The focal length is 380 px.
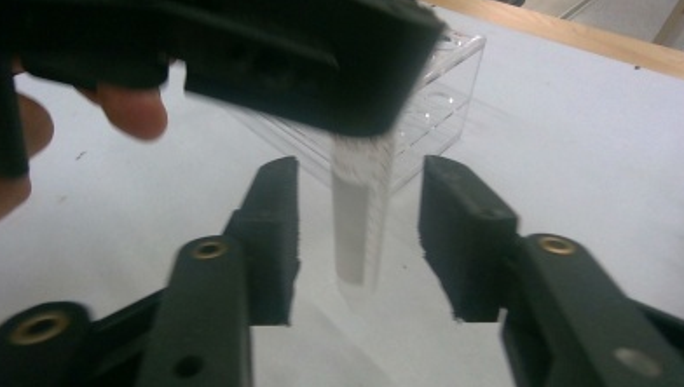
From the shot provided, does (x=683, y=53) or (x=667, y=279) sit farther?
(x=683, y=53)

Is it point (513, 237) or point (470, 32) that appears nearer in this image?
point (513, 237)

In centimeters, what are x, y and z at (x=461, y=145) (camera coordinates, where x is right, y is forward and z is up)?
(8.2, 26.1, 3.3)

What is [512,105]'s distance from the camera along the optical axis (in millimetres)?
290

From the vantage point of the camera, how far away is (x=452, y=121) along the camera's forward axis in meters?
0.273

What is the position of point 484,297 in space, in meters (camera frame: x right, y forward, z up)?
(0.030, 0.081, -0.022)

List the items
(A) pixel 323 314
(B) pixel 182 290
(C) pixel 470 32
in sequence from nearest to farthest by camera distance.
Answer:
(B) pixel 182 290 → (A) pixel 323 314 → (C) pixel 470 32

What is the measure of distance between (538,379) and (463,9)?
0.469 m

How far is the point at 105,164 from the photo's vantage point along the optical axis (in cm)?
25.6

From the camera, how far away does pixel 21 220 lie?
0.225 meters

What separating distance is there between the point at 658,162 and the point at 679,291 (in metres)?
0.097

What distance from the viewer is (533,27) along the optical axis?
0.415 meters

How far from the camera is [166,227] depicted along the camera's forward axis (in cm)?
21.9

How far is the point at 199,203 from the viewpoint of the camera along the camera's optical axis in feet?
0.760

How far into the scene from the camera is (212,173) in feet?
0.814

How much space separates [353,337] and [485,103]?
0.680 feet

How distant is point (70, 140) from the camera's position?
273mm

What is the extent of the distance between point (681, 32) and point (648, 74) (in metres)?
1.261

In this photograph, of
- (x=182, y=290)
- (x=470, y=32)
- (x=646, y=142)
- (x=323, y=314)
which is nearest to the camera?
(x=182, y=290)

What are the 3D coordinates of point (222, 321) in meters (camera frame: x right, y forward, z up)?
(-0.018, 0.056, -0.019)

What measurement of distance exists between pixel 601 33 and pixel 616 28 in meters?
1.852

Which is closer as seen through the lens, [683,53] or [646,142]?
[646,142]

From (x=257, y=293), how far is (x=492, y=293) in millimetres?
50
